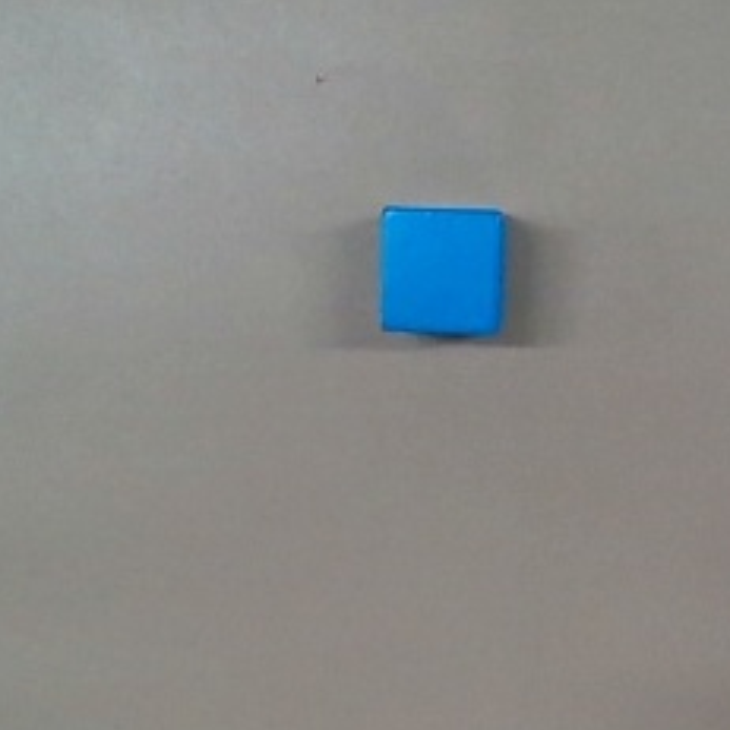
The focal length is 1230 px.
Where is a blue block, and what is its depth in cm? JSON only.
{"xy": [444, 254], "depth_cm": 49.6}
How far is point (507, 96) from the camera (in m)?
0.525
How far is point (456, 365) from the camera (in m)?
0.554
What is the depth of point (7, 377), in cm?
56.8
